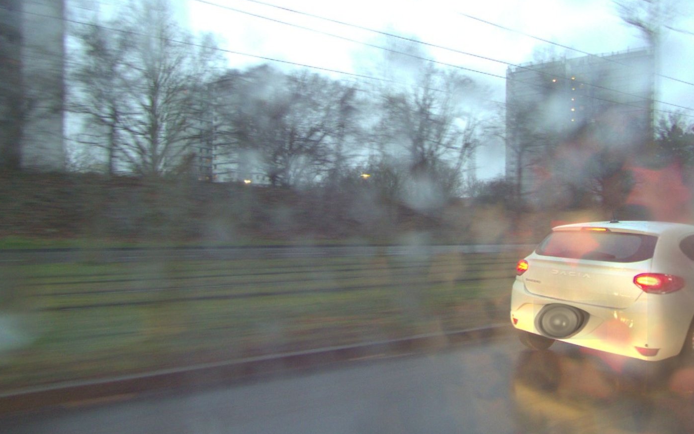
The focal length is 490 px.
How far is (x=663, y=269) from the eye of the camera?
446cm

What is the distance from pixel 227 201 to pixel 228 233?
3.30 meters

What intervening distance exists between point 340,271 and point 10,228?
16585 mm

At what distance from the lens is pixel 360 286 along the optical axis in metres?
9.51

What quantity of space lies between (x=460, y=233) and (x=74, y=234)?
2385 cm

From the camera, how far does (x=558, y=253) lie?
4.50 meters

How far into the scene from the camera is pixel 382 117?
19.0 metres

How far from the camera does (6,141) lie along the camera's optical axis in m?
24.9

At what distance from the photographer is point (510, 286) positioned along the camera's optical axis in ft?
15.8

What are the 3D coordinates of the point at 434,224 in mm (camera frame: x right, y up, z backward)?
(6051, -475, -34575)

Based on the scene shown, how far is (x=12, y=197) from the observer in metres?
22.3

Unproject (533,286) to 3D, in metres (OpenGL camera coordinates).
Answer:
(1.72, -0.62, -4.65)

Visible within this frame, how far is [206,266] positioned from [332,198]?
69.1ft

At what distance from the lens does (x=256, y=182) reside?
3239 centimetres

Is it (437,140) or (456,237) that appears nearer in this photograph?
(456,237)

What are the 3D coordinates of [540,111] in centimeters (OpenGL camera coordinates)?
(928, 488, -2419)

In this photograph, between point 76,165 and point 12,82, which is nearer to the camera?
point 12,82

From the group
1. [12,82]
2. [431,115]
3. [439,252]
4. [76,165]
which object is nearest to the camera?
[439,252]

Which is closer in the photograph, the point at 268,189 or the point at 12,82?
the point at 12,82

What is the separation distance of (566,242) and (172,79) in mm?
4226

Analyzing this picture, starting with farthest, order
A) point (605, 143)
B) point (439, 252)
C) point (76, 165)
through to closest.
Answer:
point (605, 143) → point (76, 165) → point (439, 252)

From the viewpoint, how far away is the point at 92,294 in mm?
7687

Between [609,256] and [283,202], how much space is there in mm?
26833
